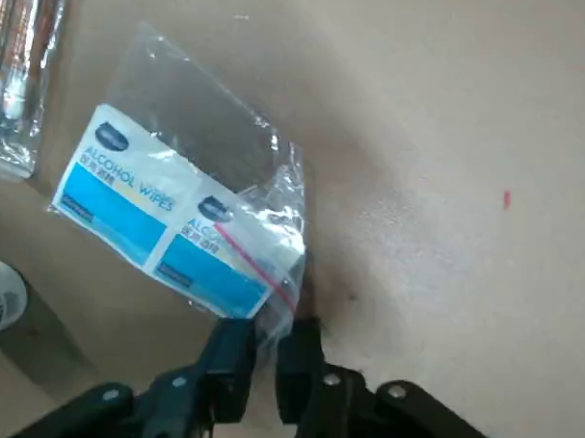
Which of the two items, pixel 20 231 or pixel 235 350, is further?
pixel 20 231

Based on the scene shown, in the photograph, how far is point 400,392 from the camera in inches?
3.69

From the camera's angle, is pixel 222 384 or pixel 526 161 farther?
pixel 526 161

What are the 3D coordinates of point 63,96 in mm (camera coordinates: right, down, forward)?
(-95, -51, 153)

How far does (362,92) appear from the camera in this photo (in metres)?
0.151

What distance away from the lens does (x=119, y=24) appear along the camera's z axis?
14.8 centimetres

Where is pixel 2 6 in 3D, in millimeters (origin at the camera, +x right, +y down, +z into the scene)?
(-115, -84, 147)

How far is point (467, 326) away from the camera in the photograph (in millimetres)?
166

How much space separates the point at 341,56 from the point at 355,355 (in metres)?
0.129

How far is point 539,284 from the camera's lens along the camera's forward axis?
0.162 m

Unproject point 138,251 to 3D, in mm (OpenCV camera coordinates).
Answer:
(-61, 13, 146)

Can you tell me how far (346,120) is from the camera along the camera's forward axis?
15.3cm

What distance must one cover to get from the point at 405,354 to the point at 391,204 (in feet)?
0.227

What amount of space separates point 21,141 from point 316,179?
12.5cm

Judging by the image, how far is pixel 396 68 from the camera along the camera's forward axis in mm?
149

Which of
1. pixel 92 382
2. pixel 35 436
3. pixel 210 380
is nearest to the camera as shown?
pixel 35 436

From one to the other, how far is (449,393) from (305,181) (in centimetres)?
11.8

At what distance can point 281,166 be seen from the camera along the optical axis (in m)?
0.156

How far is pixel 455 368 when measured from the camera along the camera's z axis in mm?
169

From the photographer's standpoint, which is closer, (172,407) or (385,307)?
(172,407)

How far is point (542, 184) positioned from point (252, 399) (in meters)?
0.159

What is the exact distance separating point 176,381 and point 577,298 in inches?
6.67

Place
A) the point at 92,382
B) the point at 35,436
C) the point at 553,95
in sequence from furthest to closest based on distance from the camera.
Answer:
the point at 92,382 → the point at 553,95 → the point at 35,436
